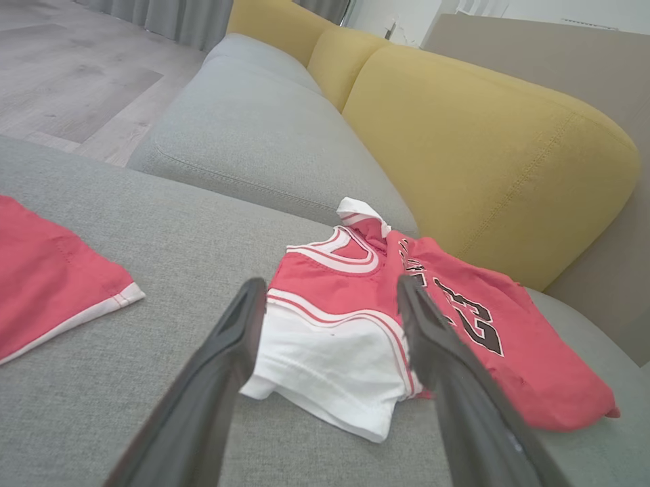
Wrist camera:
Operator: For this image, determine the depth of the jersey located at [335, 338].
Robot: The distance between the lens and the jersey located at [335, 338] is 21.2cm.
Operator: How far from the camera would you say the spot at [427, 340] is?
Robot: The camera sees the spot at [427, 340] at a depth of 7.7cm.
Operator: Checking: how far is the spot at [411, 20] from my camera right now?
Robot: The camera is separated from the spot at [411, 20] by 187.5cm.
